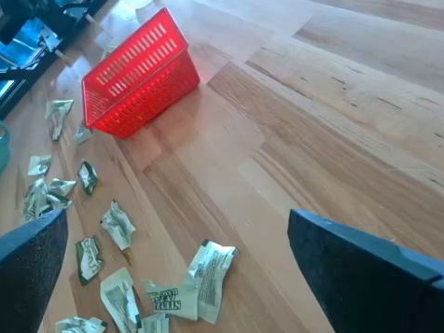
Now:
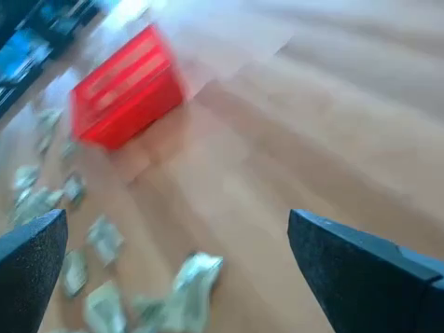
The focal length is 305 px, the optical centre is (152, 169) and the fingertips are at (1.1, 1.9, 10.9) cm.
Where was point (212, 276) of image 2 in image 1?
[225, 264]
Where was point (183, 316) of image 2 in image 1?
[196, 305]
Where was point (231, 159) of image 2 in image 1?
[246, 145]
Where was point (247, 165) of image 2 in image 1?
[263, 152]
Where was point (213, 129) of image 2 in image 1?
[226, 115]
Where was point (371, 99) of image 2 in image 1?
[397, 81]
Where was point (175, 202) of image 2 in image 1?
[188, 190]
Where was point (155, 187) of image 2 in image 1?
[166, 175]
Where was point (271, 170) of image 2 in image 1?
[288, 157]
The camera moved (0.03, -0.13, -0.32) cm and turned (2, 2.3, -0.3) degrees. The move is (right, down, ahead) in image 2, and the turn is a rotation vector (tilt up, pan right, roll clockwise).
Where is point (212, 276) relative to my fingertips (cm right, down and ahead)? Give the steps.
Same point in image 1: (225, 264)
Lens distortion: small
Without the rotation = (225, 264) rotated by (-2, -2.3, 0.3) degrees = (212, 275)
Parallax in y = 275 - 276 = -1 px, too small to triangulate
Estimated depth ≈ 24.3 cm
Right of the camera = (x - centre x) × depth / focal length = (212 - 152) × 24.3 / 305 = 4.8 cm
Down from the camera = (y - centre y) × depth / focal length = (276 - 169) × 24.3 / 305 = 8.5 cm
From the fingertips = (right, down, depth) - fingertips = (4.8, 8.5, 24.3) - (1.1, 1.9, 10.9) = (3.7, 6.6, 13.4) cm
Between the fingers? no
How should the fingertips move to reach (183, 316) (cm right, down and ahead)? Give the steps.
Same point in image 1: (196, 305)
Lens distortion: small
Without the rotation = (196, 305) rotated by (-2, -2.3, 0.3) degrees = (183, 317)
Parallax in y = 317 - 316 = 1 px, too small to triangulate
Estimated depth ≈ 24.3 cm
Right of the camera = (x - centre x) × depth / focal length = (183 - 152) × 24.3 / 305 = 2.5 cm
Down from the camera = (y - centre y) × depth / focal length = (316 - 169) × 24.3 / 305 = 11.7 cm
From the fingertips = (right, down, depth) - fingertips = (2.5, 11.7, 24.3) - (1.1, 1.9, 10.9) = (1.4, 9.8, 13.4) cm
Between the fingers? no
